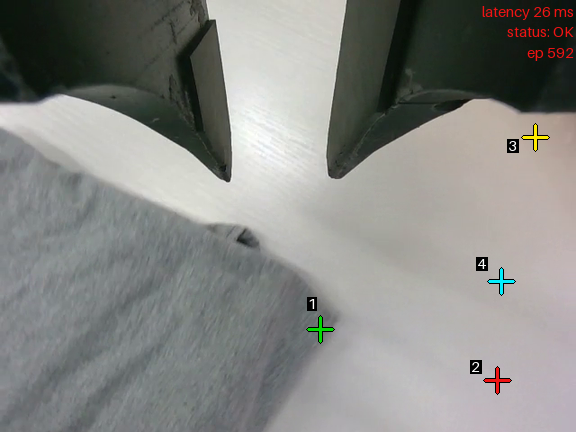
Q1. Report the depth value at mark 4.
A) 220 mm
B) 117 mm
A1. A

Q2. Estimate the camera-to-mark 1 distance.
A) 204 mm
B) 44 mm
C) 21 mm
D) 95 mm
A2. A

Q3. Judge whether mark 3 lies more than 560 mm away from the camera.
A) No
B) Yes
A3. A

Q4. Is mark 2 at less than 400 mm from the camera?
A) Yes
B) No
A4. A

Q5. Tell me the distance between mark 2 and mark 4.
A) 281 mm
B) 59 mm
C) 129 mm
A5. B

